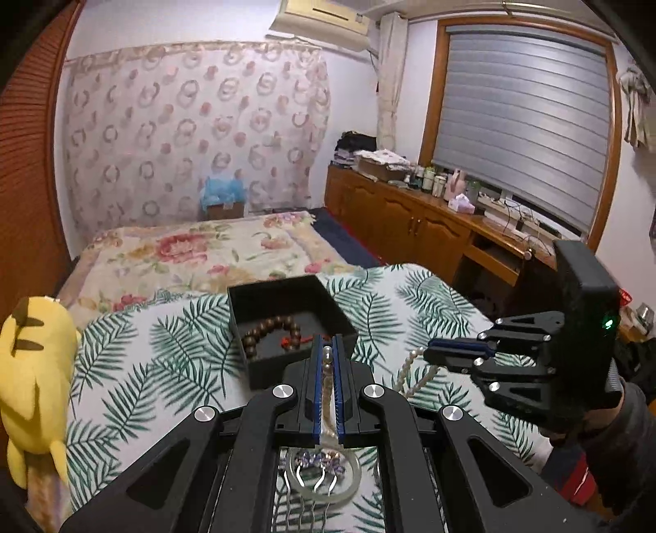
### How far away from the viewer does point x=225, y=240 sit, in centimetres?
about 116 centimetres

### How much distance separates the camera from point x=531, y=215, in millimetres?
about 1193 millimetres

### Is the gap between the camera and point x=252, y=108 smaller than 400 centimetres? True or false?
true

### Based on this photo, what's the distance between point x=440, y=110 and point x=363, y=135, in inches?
about 29 inches

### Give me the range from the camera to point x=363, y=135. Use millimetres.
about 2005 millimetres

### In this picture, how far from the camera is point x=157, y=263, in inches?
about 36 inches

